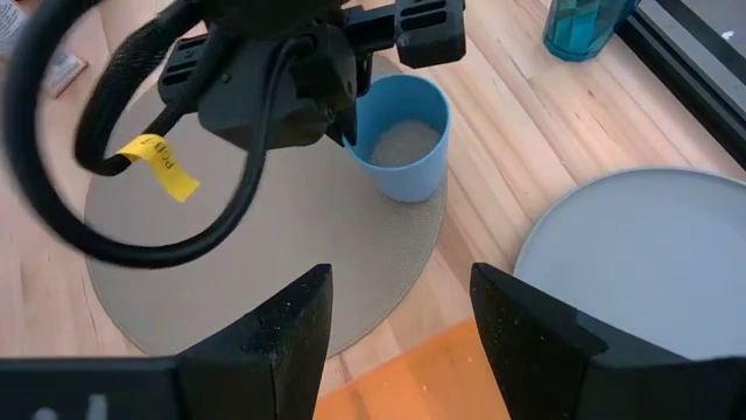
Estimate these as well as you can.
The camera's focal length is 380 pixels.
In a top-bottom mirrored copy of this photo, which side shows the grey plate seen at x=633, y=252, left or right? Right.
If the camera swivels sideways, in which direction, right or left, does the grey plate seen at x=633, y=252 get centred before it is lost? Right.
